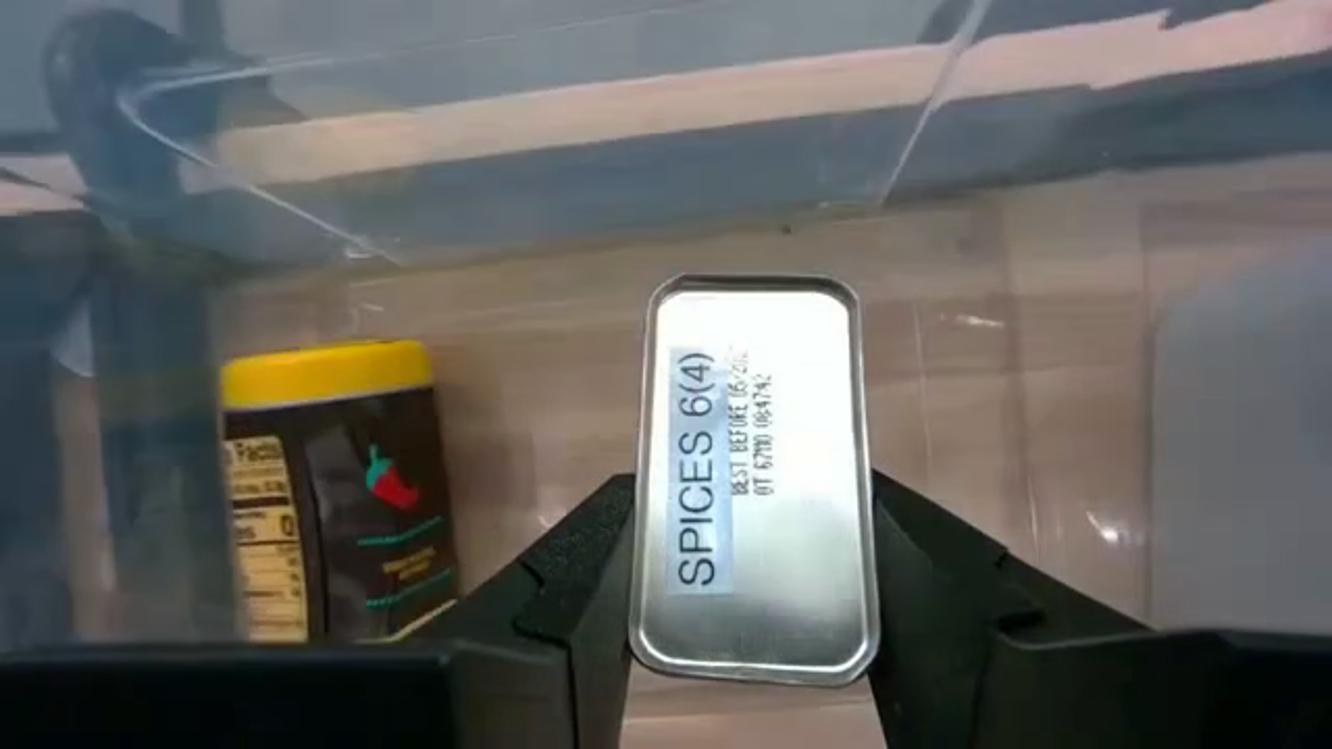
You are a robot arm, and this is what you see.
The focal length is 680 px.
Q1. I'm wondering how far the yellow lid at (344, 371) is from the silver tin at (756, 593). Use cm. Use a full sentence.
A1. The 3D distance between the silver tin at (756, 593) and the yellow lid at (344, 371) comes to 11.7cm.

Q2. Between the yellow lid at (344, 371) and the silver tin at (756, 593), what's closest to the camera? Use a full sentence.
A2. Of the yellow lid at (344, 371) and the silver tin at (756, 593), the one in front from the camera's view is the silver tin.

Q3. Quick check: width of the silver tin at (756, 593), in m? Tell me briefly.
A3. The silver tin at (756, 593) is approximately 0.031m in width.

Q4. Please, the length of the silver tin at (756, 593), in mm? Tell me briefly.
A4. The length of the silver tin at (756, 593) is about 56mm.

